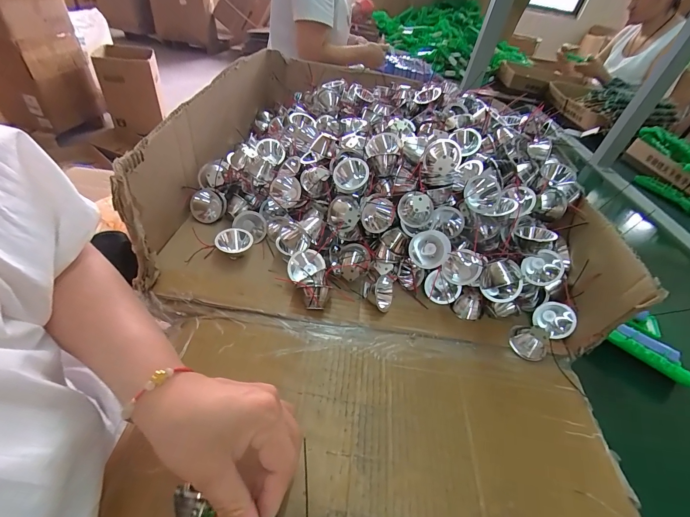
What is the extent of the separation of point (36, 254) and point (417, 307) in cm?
35.1

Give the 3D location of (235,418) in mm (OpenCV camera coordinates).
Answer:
(-69, 100, 197)

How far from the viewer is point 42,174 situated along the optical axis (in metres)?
0.231

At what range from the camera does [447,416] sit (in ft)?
0.988

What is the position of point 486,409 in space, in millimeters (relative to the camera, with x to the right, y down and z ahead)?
(139, 149, 309)

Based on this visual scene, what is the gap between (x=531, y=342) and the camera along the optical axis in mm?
346

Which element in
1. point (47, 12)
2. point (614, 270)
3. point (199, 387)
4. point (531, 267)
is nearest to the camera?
point (199, 387)

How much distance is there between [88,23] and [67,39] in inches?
3.80

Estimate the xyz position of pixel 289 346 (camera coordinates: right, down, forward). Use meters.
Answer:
(-0.060, 0.094, 0.336)

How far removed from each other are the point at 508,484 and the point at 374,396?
0.422 ft

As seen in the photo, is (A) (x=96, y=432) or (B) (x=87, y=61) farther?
(B) (x=87, y=61)

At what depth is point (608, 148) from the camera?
71.2cm

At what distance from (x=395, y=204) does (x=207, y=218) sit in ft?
0.821

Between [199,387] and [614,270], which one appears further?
[614,270]

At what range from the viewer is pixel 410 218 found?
1.217 ft

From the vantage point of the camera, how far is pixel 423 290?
39.4 centimetres

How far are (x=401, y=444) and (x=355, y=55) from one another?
0.960 m

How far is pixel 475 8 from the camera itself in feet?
3.119

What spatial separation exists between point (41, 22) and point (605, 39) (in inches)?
88.28

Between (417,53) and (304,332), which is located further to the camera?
(417,53)

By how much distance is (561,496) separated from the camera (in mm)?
257

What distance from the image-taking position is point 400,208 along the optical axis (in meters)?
0.380

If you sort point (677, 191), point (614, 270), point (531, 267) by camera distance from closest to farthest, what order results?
point (614, 270), point (531, 267), point (677, 191)
